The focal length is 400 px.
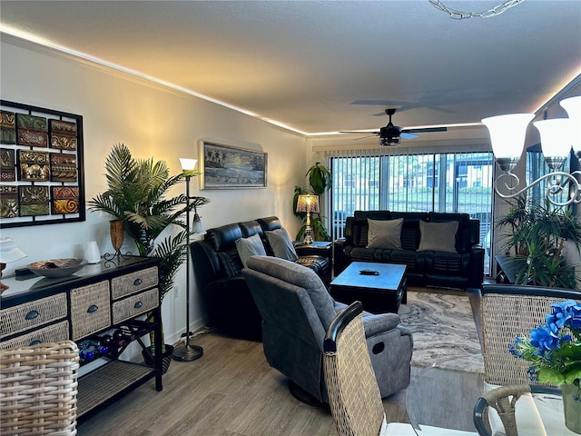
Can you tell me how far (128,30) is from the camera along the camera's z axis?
92.7 inches

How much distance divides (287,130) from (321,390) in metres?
4.74

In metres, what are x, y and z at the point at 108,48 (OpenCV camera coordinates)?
(-1.23, -1.14, 2.67)

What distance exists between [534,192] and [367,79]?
10.7 feet

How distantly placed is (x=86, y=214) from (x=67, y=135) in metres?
0.57

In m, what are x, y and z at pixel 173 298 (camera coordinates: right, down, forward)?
(-1.13, 0.78, 3.82)

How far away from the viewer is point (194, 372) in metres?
3.21

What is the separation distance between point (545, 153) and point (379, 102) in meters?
2.87

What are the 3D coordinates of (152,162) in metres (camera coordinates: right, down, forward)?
(-1.16, -0.47, 3.31)

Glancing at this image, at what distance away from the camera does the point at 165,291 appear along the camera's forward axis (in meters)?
3.22

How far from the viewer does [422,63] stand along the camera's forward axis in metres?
3.04

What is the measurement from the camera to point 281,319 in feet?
8.73

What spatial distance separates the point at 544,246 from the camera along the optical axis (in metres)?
3.66

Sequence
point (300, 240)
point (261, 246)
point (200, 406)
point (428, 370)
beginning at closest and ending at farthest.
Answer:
1. point (428, 370)
2. point (200, 406)
3. point (261, 246)
4. point (300, 240)

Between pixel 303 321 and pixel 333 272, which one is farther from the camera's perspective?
pixel 333 272

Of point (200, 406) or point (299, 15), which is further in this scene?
point (200, 406)

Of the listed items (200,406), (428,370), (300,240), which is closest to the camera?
(428,370)

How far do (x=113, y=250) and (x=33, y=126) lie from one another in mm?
1083

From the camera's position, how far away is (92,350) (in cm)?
253

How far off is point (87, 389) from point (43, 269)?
3.00ft

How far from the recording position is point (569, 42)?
261 cm

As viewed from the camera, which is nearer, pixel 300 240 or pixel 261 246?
pixel 261 246

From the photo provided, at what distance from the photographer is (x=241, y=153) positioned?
5023mm
